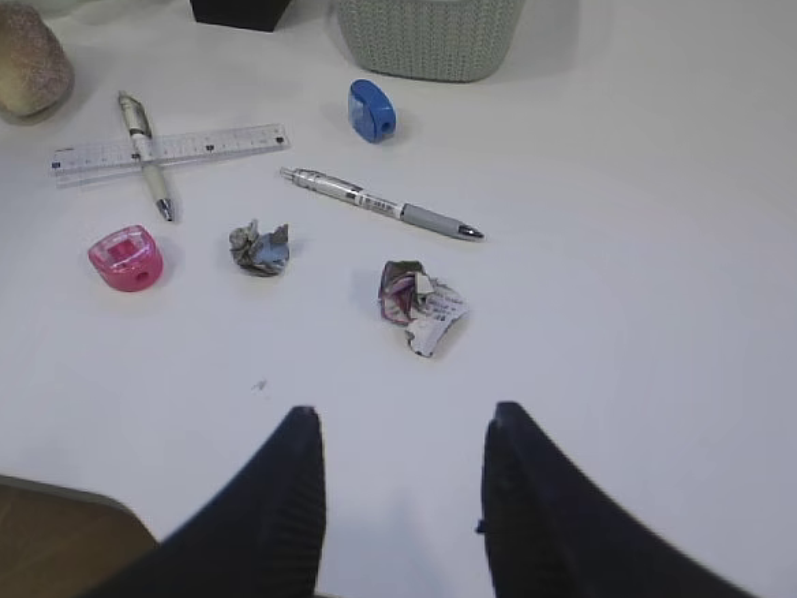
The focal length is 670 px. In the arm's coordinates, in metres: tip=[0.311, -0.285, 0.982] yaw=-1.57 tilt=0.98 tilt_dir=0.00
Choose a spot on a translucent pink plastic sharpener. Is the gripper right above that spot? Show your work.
Translucent pink plastic sharpener: at (126, 257)
Going straight down, the gripper lands at: (393, 590)
Offset right in the image ≈ -0.161 m
Offset up in the image ≈ 0.189 m
Image right, in the arm's axes = (cos(yaw), sin(yaw)) = (cos(-1.57), sin(-1.57)) = (0.001, -1.000)
Image up, in the arm's axes = (-sin(yaw), cos(yaw)) = (1.000, 0.001)
Move = offset right × image right + offset up × image up = -0.161 × (0.001, -1.000) + 0.189 × (1.000, 0.001) = (0.189, 0.161) m
Target = tip + move = (0.311, -0.285) + (0.189, 0.161) = (0.500, -0.124) m
Length of the move = √(0.189² + 0.161²) = 0.248 m
Lined up (within 0.02 m)? 0.248 ≥ 0.02, so no
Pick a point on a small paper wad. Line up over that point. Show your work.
Small paper wad: at (418, 302)
Going straight down, the gripper lands at: (393, 590)
Offset right in the image ≈ 0.015 m
Offset up in the image ≈ 0.152 m
Image right, in the arm's axes = (cos(yaw), sin(yaw)) = (cos(-1.57), sin(-1.57)) = (0.001, -1.000)
Image up, in the arm's axes = (-sin(yaw), cos(yaw)) = (1.000, 0.001)
Move = offset right × image right + offset up × image up = 0.015 × (0.001, -1.000) + 0.152 × (1.000, 0.001) = (0.152, -0.015) m
Target = tip + move = (0.311, -0.285) + (0.152, -0.015) = (0.463, -0.300) m
Length of the move = √(0.152² + (-0.015)²) = 0.153 m
Lined up to begin with (within 0.02 m)? 0.153 ≥ 0.02, so no
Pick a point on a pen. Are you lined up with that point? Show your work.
Pen: at (311, 179)
Going straight down, the gripper lands at: (393, 590)
Offset right in the image ≈ -0.054 m
Offset up in the image ≈ 0.261 m
Image right, in the arm's axes = (cos(yaw), sin(yaw)) = (cos(-1.57), sin(-1.57)) = (0.001, -1.000)
Image up, in the arm's axes = (-sin(yaw), cos(yaw)) = (1.000, 0.001)
Move = offset right × image right + offset up × image up = -0.054 × (0.001, -1.000) + 0.261 × (1.000, 0.001) = (0.261, 0.054) m
Target = tip + move = (0.311, -0.285) + (0.261, 0.054) = (0.572, -0.231) m
Length of the move = √(0.261² + 0.054²) = 0.267 m
Lined up (within 0.02 m)? 0.267 ≥ 0.02, so no
